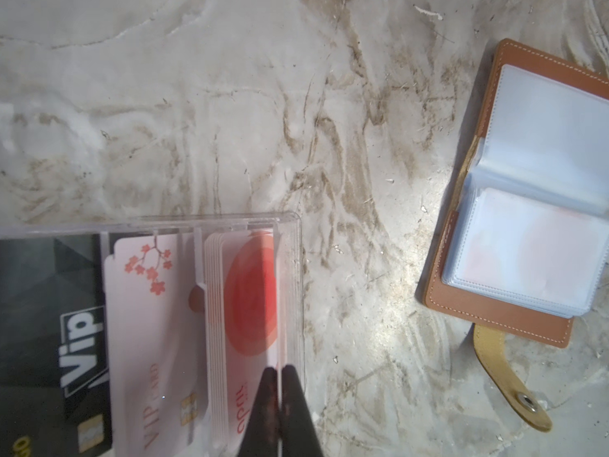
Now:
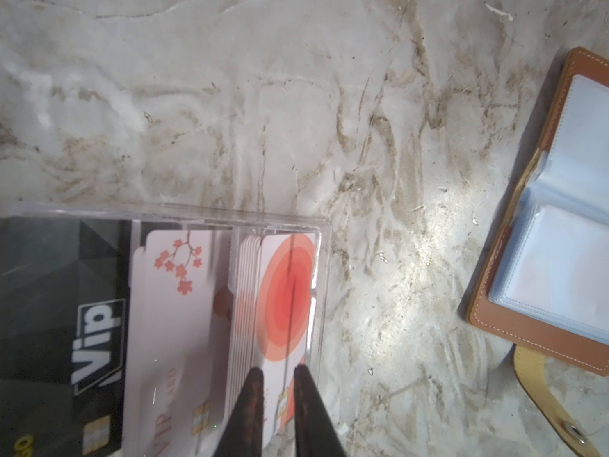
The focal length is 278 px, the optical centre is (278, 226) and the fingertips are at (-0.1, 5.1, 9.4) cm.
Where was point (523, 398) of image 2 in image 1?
[487, 375]
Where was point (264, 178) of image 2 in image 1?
[219, 183]
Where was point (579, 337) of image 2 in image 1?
[534, 312]
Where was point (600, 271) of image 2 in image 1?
[545, 247]
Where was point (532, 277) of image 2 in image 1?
[481, 258]
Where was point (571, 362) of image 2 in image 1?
[530, 337]
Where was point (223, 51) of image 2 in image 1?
[172, 68]
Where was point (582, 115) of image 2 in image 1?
[514, 102]
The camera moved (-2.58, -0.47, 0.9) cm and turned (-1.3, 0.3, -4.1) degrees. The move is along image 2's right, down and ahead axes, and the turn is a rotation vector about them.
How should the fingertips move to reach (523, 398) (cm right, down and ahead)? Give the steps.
Match in image 1: (487, 375)
Lens distortion: small
Corrected for the turn = (487, 375) rotated by (1.3, -0.3, 4.1) degrees = (471, 381)
Shift in x = 471 - 523 = -52 px
Pixels from centre = 471 - 278 = 193 px
Depth = (focal length · move right - pixels from centre · move ahead) / shift = (278 · (-2.58) - 193 · 0.9) / (-52) = (-717.24 - 173.7) / (-52) = -890.94 / (-52) = 17.1 cm
Right of the camera ≈ 15.2 cm
Down from the camera ≈ 9.9 cm
Offset = (right, down, depth) - fingertips = (15.2, 9.9, 17.1) - (-0.1, 5.1, 9.4) = (15.3, 4.8, 7.7) cm
If I closed now, would that point be between the fingertips? no
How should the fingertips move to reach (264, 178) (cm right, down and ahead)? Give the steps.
Match in image 1: (219, 183)
Lens distortion: small
Corrected for the turn = (219, 183) rotated by (1.3, -0.3, 4.1) degrees = (221, 172)
Shift in x = 221 - 264 = -43 px
Pixels from centre = 221 - 278 = -57 px
Depth = (focal length · move right - pixels from centre · move ahead) / shift = (278 · (-2.58) - (-57) · 0.9) / (-43) = (-717.24 - (-51.3)) / (-43) = -665.94 / (-43) = 15.5 cm
Right of the camera ≈ -0.8 cm
Down from the camera ≈ -2.5 cm
Offset = (right, down, depth) - fingertips = (-0.8, -2.5, 15.5) - (-0.1, 5.1, 9.4) = (-0.7, -7.6, 6.1) cm
If I closed now, would that point be between the fingertips? no
